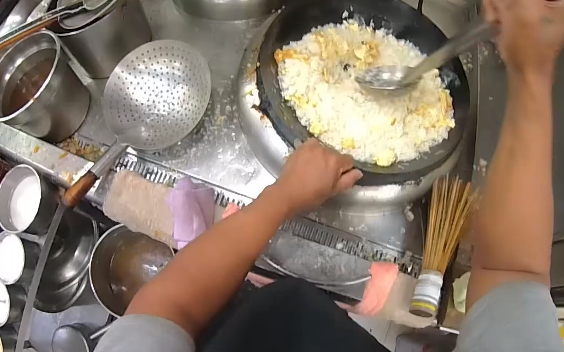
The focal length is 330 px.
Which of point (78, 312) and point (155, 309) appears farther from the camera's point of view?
point (78, 312)

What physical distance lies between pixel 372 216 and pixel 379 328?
82.3 centimetres

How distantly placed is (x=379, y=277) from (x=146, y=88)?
65.3 cm

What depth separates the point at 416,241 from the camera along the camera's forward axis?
0.653 m

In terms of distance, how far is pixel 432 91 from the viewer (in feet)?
2.018

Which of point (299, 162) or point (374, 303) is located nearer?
point (299, 162)

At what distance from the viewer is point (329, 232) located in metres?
0.667

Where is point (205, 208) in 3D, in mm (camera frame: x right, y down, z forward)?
(-138, 58, 579)

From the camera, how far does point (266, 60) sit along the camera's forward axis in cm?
60.5

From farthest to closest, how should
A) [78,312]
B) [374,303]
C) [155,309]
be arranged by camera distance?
[78,312]
[374,303]
[155,309]

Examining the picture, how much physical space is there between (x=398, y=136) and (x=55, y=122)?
77.0cm

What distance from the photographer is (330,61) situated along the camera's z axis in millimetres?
665

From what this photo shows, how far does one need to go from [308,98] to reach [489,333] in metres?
0.512

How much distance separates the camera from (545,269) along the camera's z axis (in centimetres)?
25.3

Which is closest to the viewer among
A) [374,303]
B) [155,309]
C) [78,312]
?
[155,309]

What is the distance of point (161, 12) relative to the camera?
82.1 cm

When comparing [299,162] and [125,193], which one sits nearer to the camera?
[299,162]

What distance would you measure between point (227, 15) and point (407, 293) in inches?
32.22

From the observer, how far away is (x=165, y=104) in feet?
2.310

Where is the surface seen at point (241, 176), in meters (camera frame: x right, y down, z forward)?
(-0.086, 0.001, 0.690)

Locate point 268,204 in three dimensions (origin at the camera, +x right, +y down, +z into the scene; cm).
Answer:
(-1.8, 3.9, 44.5)

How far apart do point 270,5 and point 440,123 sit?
561mm

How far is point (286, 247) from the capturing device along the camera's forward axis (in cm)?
58.8
